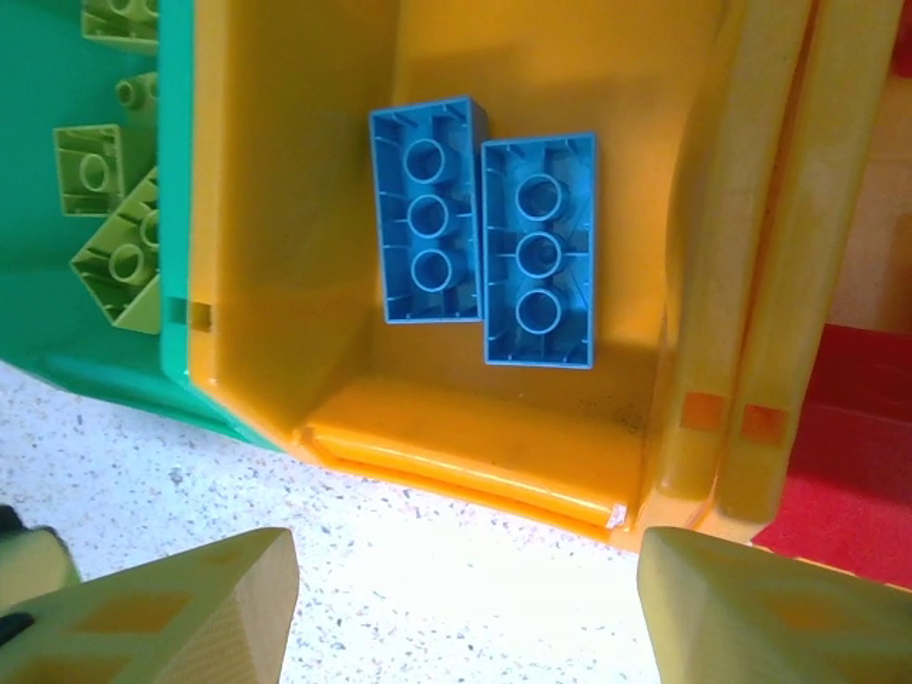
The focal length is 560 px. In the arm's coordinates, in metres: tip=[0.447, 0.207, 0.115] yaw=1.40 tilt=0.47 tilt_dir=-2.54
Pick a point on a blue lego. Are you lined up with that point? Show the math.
Blue lego: at (425, 143)
Spot straight below the gripper: (554, 428)
Offset right in the picture: about -0.037 m
Offset up in the picture: about 0.085 m
Picture right, in the arm's axes = (cos(yaw), sin(yaw)) = (cos(1.40), sin(1.40)) = (0.170, 0.985)
Picture up, in the arm's axes = (-sin(yaw), cos(yaw)) = (-0.985, 0.170)
Move = offset right * picture right + offset up * picture up = -0.037 * (0.170, 0.985) + 0.085 * (-0.985, 0.170) = (-0.090, -0.022) m
Goal = tip + move = (0.447, 0.207) + (-0.090, -0.022) = (0.357, 0.185) m
Distance to move = sqrt((-0.090)^2 + (-0.022)^2) = 0.093 m
Lined up (within 0.02 m)? 0.093 >= 0.02, so no
